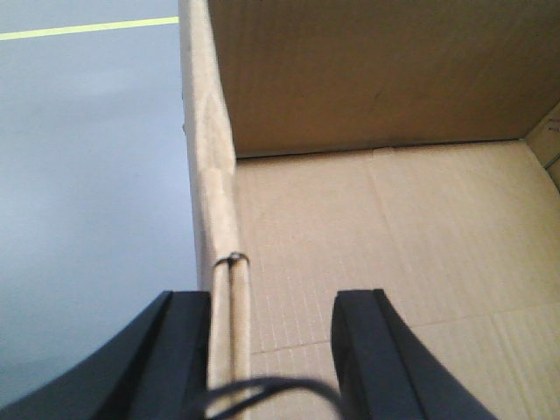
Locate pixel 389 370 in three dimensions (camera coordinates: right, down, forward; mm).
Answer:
(21, 32, 78)

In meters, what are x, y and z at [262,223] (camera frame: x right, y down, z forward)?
(-0.007, 0.025, 0.328)

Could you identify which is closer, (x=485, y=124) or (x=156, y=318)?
(x=156, y=318)

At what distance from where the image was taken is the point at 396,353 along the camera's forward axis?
0.272ft

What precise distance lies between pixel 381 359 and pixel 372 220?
0.853ft

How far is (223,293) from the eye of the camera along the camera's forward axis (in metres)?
0.092

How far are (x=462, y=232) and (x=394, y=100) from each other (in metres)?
0.117

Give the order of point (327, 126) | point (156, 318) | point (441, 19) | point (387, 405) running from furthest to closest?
point (327, 126)
point (441, 19)
point (156, 318)
point (387, 405)

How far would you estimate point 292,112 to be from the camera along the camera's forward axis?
12.53 inches

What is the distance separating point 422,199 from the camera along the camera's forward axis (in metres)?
0.351

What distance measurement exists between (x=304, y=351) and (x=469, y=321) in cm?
11.8

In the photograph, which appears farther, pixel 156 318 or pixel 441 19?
pixel 441 19

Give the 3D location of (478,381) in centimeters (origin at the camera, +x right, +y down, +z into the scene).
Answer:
(13.3, 12.3, 28.0)

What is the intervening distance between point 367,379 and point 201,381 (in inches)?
1.28

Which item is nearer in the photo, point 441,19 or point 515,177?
point 441,19

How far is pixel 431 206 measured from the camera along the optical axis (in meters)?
0.349

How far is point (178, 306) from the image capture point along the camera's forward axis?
0.321 feet

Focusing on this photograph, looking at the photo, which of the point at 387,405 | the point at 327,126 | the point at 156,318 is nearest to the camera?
the point at 387,405

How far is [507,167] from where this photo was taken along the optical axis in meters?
0.381

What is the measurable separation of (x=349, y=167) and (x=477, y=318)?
14.5 centimetres

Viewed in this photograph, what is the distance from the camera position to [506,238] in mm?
341

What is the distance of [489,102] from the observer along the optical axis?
1.115 ft

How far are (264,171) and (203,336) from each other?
0.879 feet
